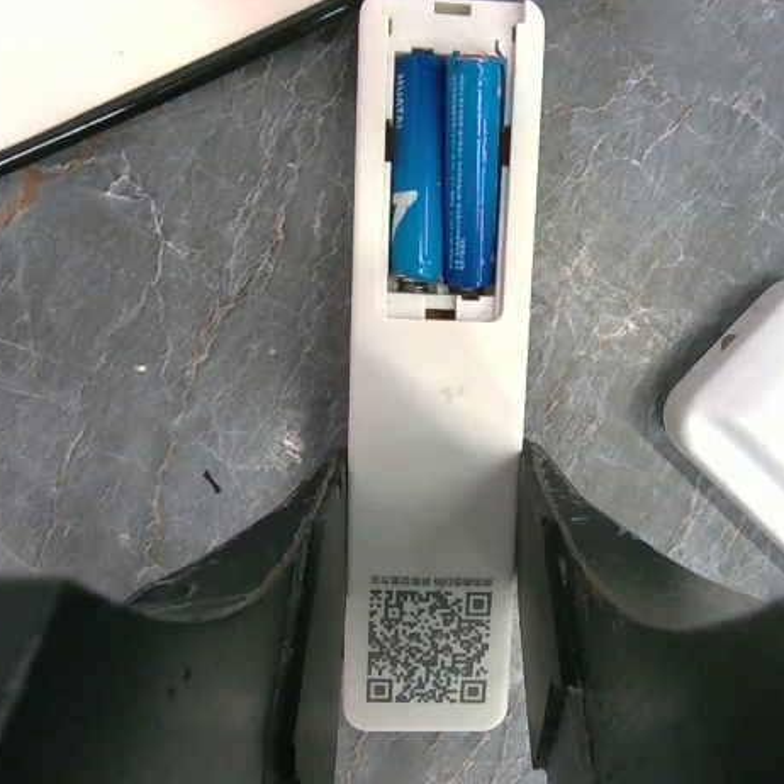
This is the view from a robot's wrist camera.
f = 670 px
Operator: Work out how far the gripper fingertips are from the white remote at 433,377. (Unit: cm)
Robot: roughly 2.7 centimeters
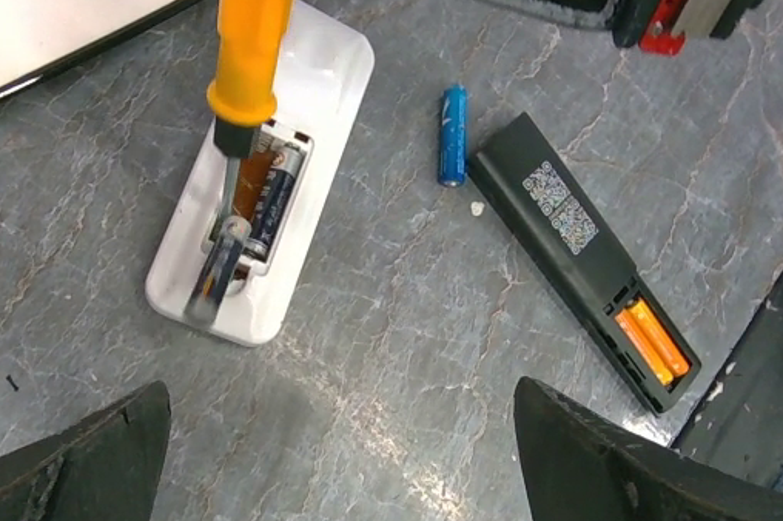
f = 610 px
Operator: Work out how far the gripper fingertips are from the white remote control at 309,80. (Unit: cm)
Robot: roughly 13.8 centimeters
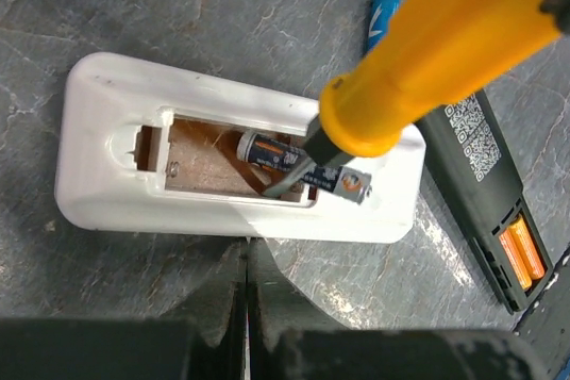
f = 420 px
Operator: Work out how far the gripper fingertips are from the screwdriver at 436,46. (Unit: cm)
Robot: roughly 10.3 centimeters
